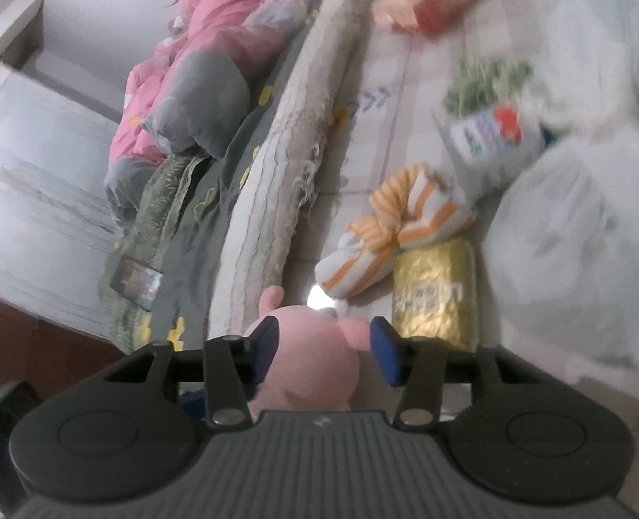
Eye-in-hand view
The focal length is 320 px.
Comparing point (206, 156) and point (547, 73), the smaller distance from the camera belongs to point (547, 73).
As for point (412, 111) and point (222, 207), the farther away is point (222, 207).
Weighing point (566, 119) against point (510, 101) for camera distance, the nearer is point (566, 119).
